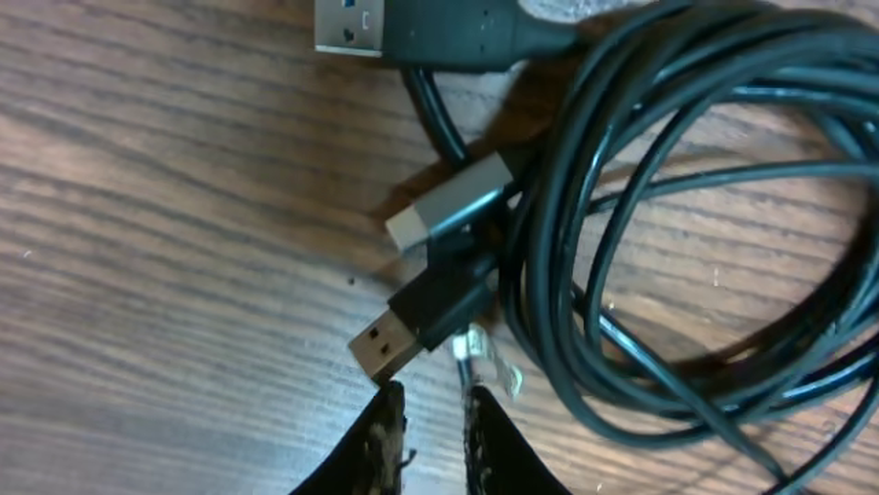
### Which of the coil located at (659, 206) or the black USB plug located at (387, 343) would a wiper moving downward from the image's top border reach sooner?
the coil

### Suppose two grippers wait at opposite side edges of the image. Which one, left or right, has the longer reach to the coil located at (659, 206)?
left

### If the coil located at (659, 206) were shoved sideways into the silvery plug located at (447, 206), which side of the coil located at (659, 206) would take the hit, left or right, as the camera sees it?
left

